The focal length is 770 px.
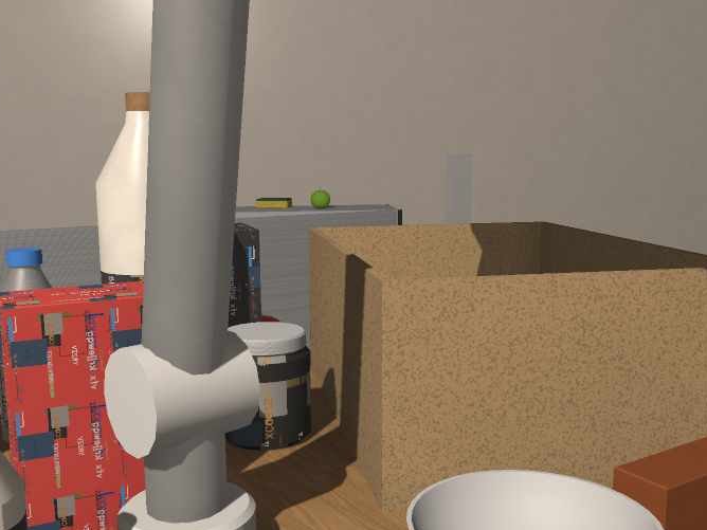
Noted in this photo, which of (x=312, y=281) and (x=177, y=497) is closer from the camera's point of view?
(x=177, y=497)

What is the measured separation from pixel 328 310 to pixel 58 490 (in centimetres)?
34.2

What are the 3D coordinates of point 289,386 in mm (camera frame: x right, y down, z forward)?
(-56, 106, 672)

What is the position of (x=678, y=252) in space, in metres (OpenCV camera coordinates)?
(0.288, -0.011, 0.685)

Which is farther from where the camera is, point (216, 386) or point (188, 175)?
point (216, 386)

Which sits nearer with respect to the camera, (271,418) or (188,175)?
(188,175)

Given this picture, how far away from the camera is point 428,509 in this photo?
19.12 inches

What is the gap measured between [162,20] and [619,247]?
539mm

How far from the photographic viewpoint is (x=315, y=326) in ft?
2.913

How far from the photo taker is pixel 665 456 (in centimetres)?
53.2

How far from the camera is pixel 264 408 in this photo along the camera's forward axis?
66.6 centimetres

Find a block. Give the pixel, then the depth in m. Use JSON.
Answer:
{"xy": [699, 488], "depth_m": 0.500}

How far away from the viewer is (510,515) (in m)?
0.510

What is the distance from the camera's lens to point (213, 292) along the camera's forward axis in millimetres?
450

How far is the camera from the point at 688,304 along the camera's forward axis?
1.904 feet

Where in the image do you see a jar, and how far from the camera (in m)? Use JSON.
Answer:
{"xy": [277, 386], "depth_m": 0.666}

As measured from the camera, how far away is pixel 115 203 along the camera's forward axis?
2.169ft

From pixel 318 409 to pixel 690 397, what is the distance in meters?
0.355

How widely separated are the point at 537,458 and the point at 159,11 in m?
0.403

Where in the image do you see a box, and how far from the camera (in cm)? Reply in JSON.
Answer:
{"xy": [68, 407], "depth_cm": 50.2}
